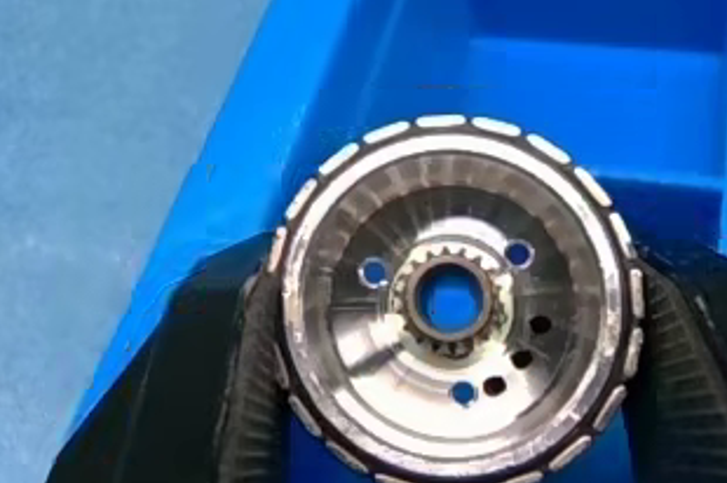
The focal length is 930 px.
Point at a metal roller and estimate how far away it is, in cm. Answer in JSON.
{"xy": [453, 261], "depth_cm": 10.0}
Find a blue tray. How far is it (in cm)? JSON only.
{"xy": [650, 38], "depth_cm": 17.3}
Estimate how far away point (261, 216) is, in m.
0.103
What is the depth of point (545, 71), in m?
0.178
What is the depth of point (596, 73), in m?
0.175
